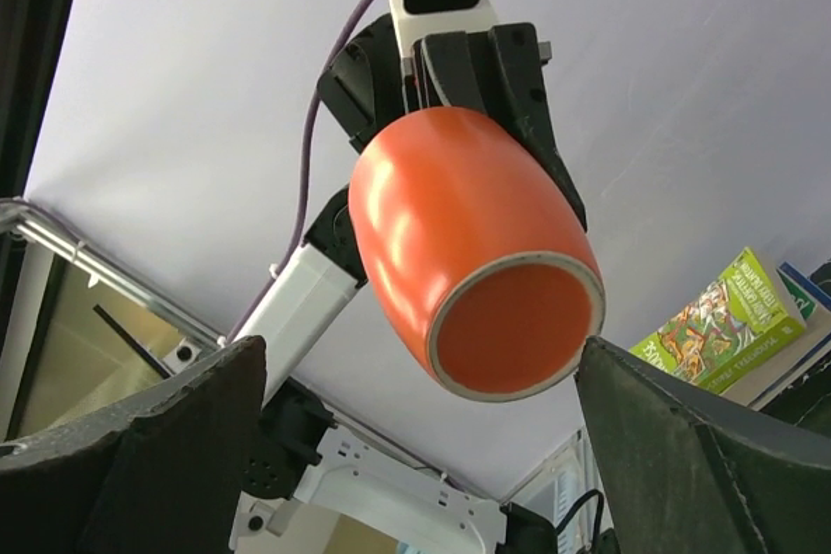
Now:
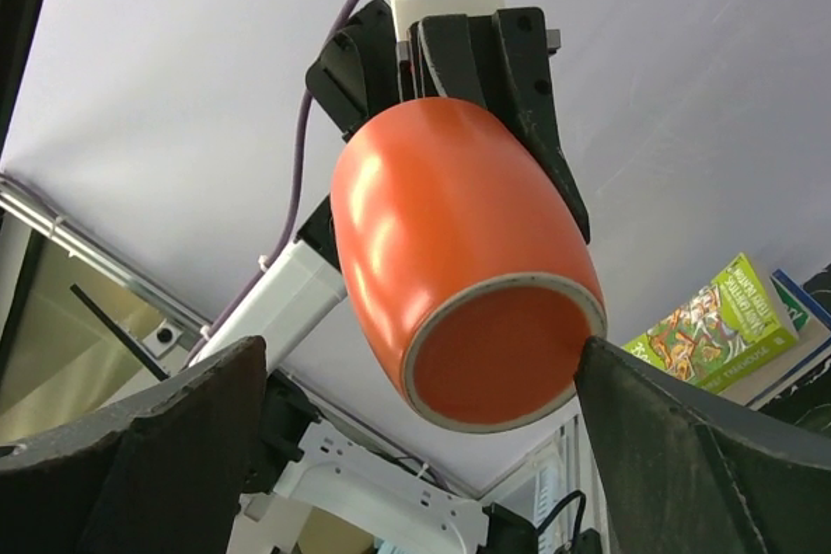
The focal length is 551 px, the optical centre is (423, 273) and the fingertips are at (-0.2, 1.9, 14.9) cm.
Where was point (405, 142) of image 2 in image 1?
[416, 147]
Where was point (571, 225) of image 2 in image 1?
[569, 213]
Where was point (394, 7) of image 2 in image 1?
[397, 27]
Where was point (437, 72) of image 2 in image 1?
[441, 84]
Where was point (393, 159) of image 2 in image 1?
[405, 163]
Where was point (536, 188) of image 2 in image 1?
[536, 183]
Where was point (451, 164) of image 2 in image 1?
[459, 165]
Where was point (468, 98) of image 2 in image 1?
[470, 107]
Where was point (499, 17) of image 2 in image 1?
[495, 33]
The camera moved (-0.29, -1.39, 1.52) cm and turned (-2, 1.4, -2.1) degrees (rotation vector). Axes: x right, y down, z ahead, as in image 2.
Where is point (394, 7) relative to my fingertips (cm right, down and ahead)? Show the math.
Match in image 1: (397, 27)
Lens distortion: small
With the camera's turn undone = (397, 27) rotated by (2, -1.4, 2.1) degrees = (393, 2)
Parallax in y = 2 - 7 = -5 px, too small to triangulate
Estimated depth ≈ 26.2 cm
Right of the camera ≈ -1.4 cm
Down from the camera ≈ -12.8 cm
From the fingertips = (right, down, depth) - fingertips = (-1.4, -12.8, 26.2) - (-0.2, 1.9, 14.9) = (-1.2, -14.7, 11.3) cm
Would the fingertips close on that exact spot? no
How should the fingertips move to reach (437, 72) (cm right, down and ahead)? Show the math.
Match in image 1: (441, 84)
Lens distortion: small
With the camera's turn undone = (441, 84) rotated by (2, -1.4, 2.1) degrees = (435, 63)
Parallax in y = 63 - 72 = -9 px, too small to triangulate
Estimated depth ≈ 23.3 cm
Right of the camera = (x - centre x) × depth / focal length = (437 - 423) × 23.3 / 551 = 0.6 cm
Down from the camera = (y - centre y) × depth / focal length = (72 - 273) × 23.3 / 551 = -8.5 cm
From the fingertips = (right, down, depth) - fingertips = (0.6, -8.5, 23.3) - (-0.2, 1.9, 14.9) = (0.8, -10.4, 8.4) cm
Would the fingertips close on that exact spot? no
